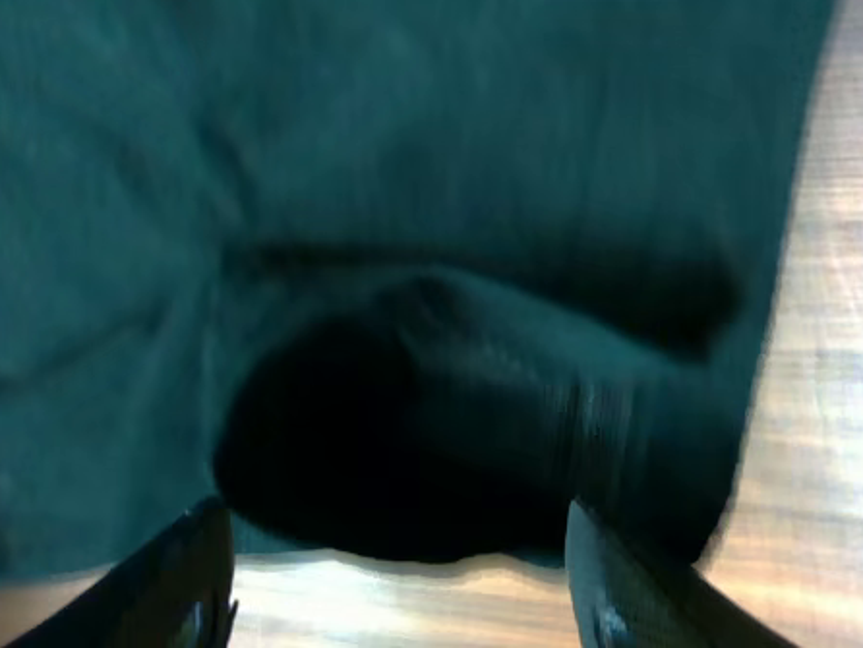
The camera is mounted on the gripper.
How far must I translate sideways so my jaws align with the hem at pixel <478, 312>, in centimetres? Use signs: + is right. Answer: 1.6
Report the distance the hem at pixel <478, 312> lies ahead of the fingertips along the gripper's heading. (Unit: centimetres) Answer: 7.4
